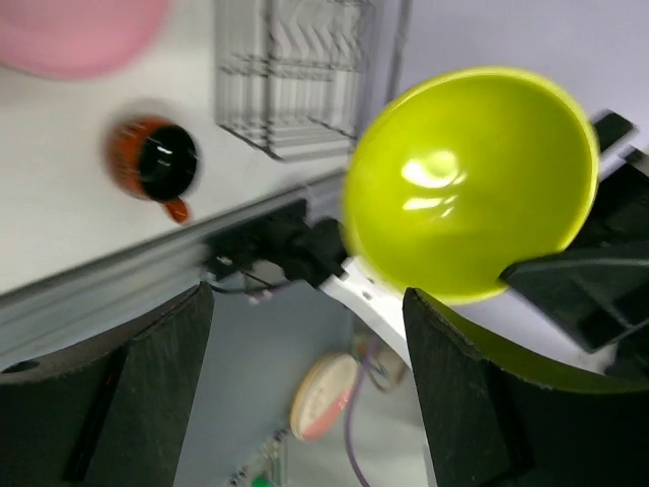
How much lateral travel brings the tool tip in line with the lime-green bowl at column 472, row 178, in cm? 8.4 centimeters to the right.
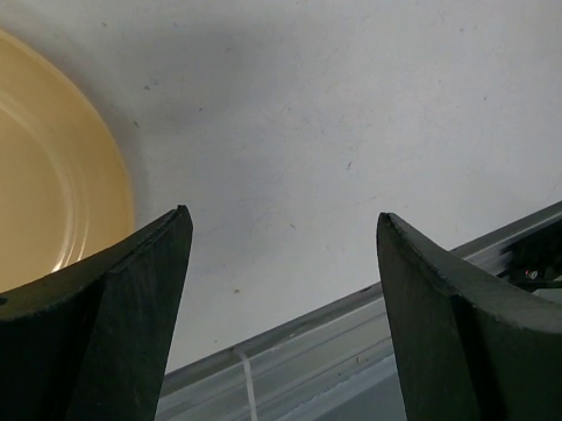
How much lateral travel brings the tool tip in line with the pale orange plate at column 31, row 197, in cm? 12.4 centimeters to the left.
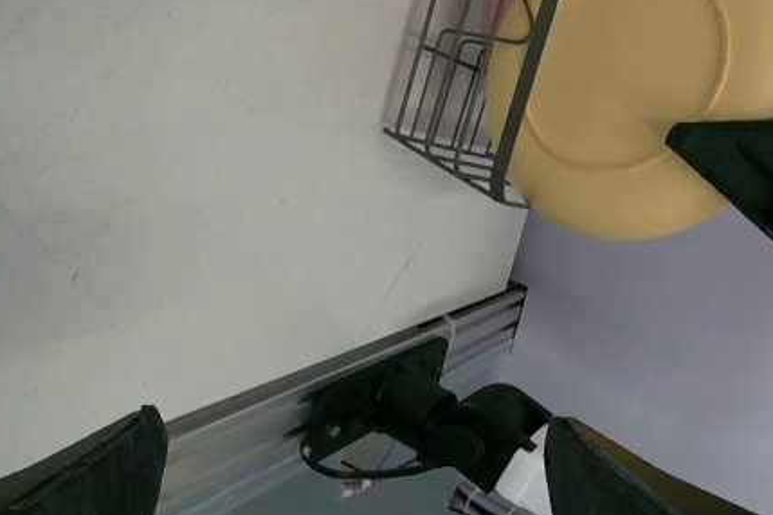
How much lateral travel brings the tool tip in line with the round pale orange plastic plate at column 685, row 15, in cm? 16.8 centimeters to the right.
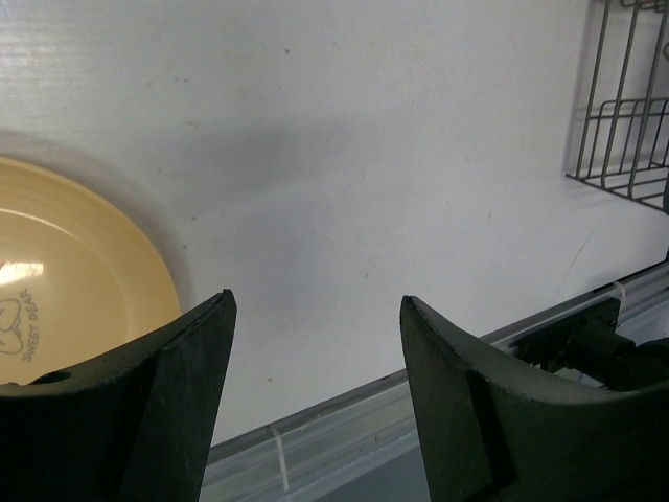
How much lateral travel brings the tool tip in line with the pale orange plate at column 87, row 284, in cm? 14.1 centimeters to the left.
